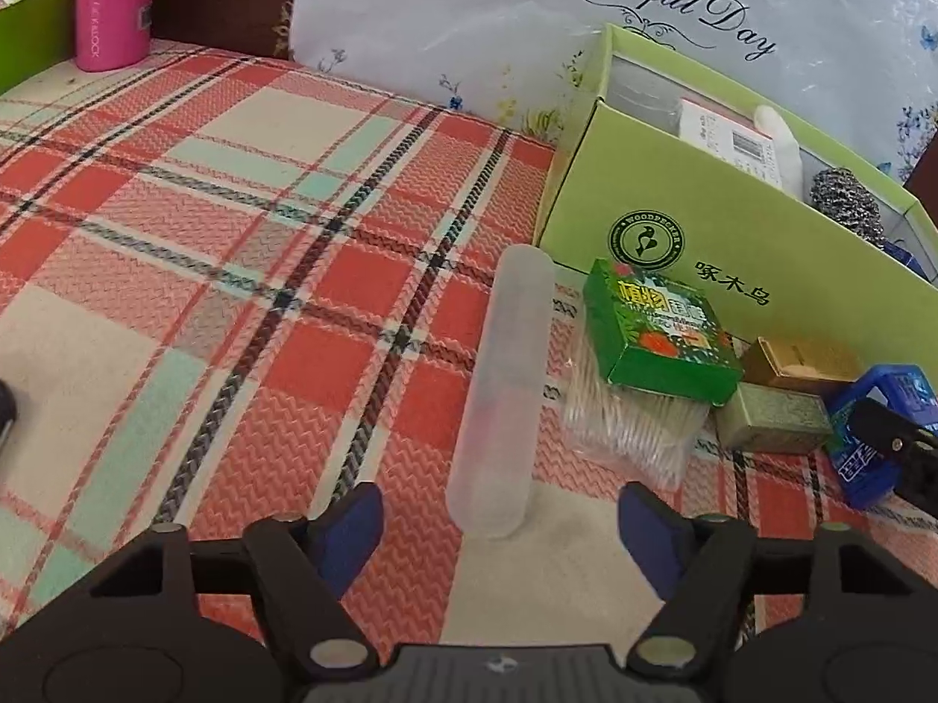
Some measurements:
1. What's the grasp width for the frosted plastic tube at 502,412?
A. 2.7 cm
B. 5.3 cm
A
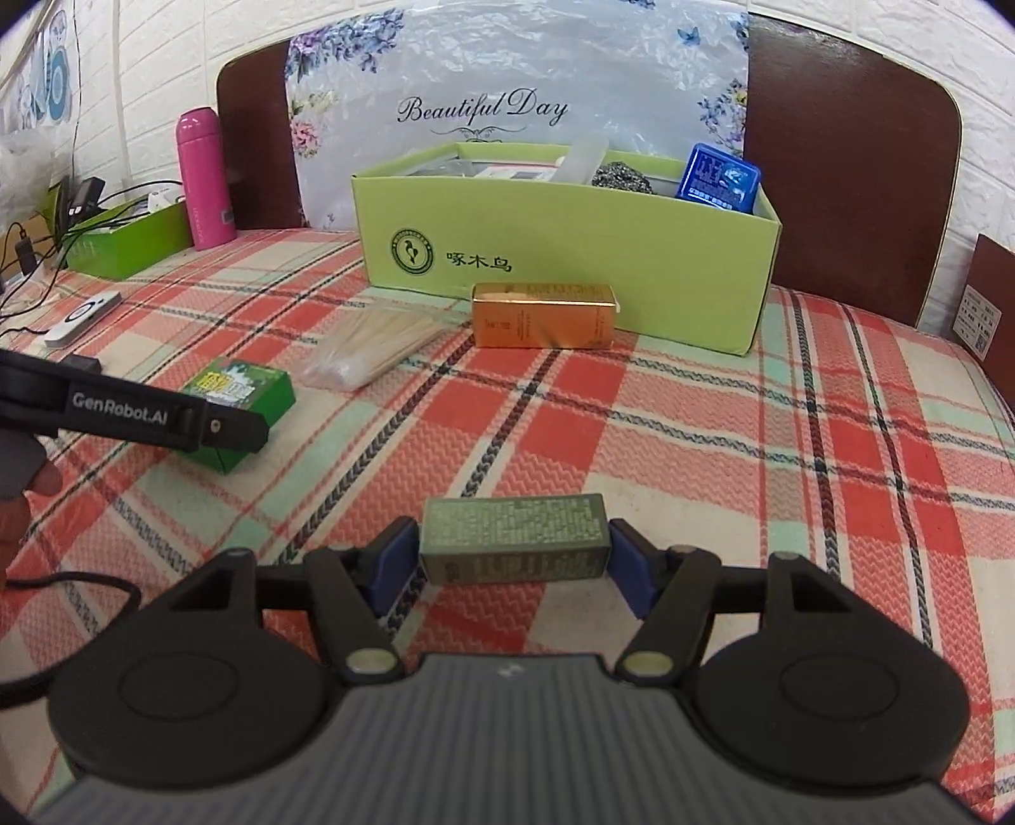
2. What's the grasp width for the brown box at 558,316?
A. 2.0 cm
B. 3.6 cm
B
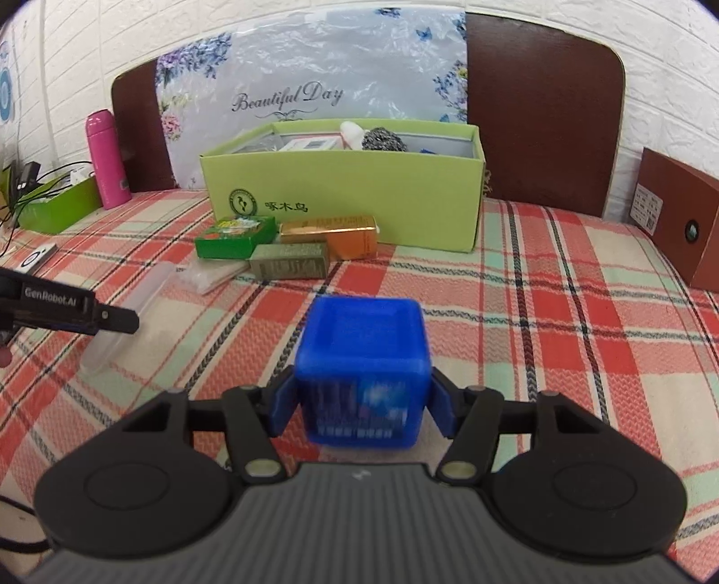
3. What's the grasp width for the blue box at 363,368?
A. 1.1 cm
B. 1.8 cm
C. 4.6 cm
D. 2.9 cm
C
